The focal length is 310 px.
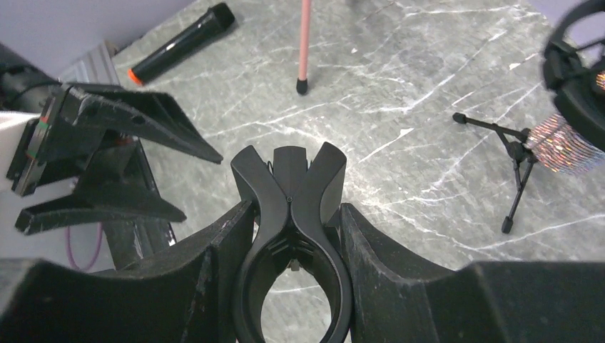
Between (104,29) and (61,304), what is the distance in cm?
83.0

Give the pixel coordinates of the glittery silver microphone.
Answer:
(567,143)

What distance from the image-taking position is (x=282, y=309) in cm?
45.7

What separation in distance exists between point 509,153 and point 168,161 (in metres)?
0.562

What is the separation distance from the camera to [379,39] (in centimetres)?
54.3

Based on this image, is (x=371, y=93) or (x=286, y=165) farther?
(x=371, y=93)

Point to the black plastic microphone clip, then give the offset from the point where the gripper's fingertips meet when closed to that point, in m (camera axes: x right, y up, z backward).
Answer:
(291, 214), offset (-0.001, 0.001, 0.027)

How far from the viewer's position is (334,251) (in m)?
0.112

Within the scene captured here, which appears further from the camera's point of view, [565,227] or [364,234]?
[565,227]

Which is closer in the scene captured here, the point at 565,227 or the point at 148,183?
the point at 565,227

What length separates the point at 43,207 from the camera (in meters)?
0.225

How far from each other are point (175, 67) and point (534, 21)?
65.1cm

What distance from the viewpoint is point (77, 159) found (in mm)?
251

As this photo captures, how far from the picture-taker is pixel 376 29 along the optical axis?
55.0 cm

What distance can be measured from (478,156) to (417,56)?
196mm

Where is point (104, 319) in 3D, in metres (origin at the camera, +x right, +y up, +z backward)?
(-0.032, -0.023, -0.048)

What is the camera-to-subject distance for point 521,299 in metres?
0.031

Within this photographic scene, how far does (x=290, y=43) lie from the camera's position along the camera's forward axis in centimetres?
58.5

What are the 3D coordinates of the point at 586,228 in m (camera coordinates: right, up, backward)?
(0.362, -0.076, -0.399)
